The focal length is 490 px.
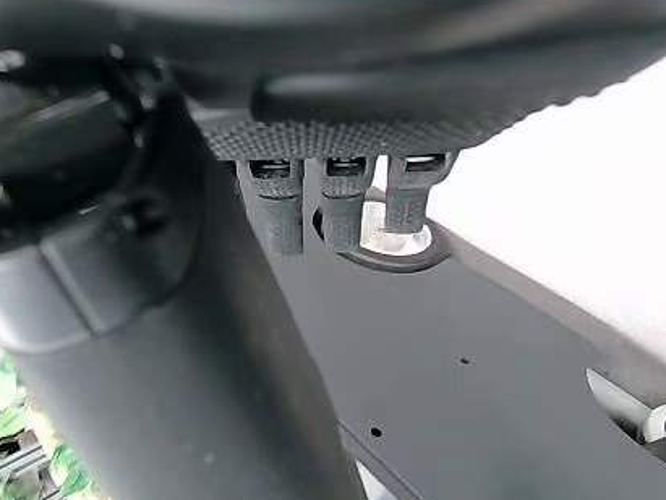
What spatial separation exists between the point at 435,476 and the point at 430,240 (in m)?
0.412

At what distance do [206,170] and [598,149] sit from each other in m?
0.644

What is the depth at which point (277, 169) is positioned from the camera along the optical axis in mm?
126

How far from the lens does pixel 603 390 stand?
1.981 feet

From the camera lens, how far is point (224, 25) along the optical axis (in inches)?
1.88

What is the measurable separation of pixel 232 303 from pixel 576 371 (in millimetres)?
648

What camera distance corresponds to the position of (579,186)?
634 mm

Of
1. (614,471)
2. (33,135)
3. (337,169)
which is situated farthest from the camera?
(614,471)

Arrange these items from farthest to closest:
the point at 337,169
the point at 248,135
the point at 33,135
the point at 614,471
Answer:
the point at 614,471 → the point at 337,169 → the point at 248,135 → the point at 33,135

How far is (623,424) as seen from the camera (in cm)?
58.5

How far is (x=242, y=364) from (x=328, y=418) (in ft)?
0.079

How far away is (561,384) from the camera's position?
0.589 metres

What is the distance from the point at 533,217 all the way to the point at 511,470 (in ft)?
1.112

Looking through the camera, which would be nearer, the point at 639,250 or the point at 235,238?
the point at 235,238

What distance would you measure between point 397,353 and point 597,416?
0.225 metres

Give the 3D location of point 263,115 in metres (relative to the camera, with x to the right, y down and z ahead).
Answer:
(-0.009, -0.017, 0.062)

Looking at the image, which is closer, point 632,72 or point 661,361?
point 632,72

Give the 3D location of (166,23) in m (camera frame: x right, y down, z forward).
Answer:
(-0.016, -0.021, 0.047)

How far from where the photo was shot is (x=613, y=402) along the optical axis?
600 millimetres

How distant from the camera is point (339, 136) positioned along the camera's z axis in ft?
0.240

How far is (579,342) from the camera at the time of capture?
659mm

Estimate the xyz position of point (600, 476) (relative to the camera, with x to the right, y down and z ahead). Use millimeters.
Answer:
(261, 224, 489)
